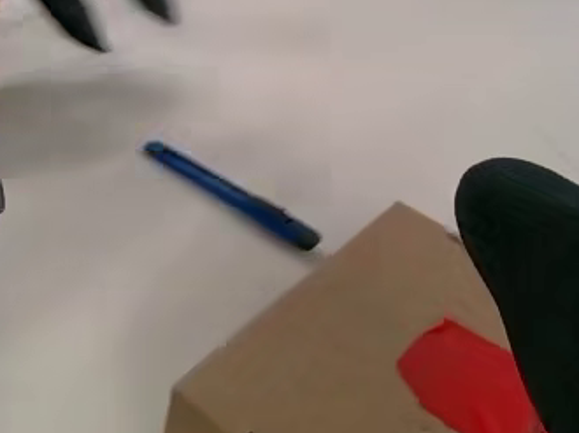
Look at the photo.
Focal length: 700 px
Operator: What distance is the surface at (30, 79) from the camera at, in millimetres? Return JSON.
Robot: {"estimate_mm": 441}
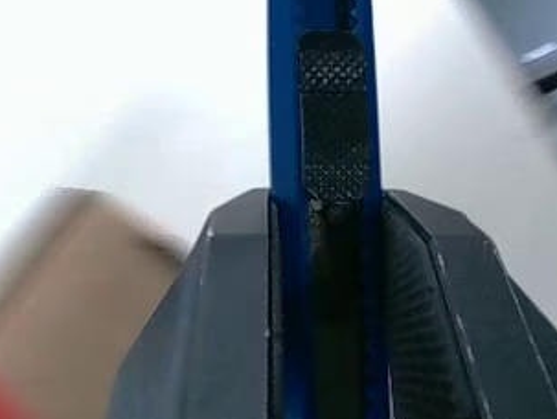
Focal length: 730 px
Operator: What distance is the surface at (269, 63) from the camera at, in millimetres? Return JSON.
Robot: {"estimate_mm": 97}
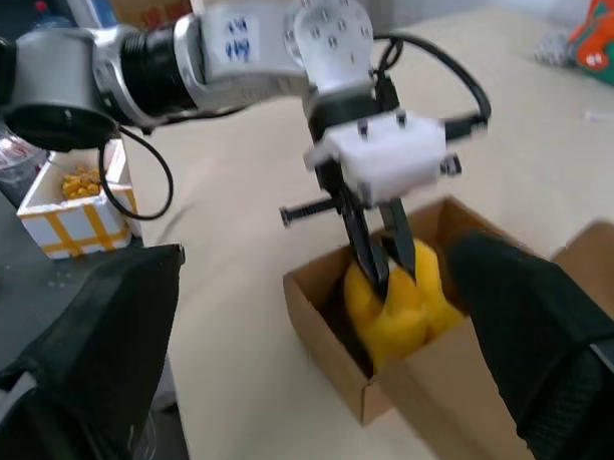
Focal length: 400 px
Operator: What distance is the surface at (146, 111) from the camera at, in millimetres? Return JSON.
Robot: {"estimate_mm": 269}
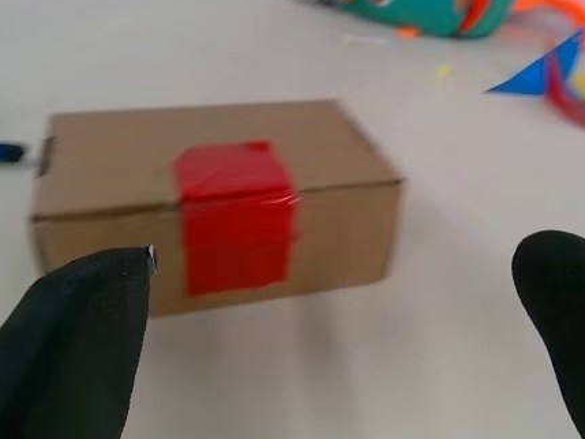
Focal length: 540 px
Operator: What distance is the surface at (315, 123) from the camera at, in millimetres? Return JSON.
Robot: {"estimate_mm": 264}
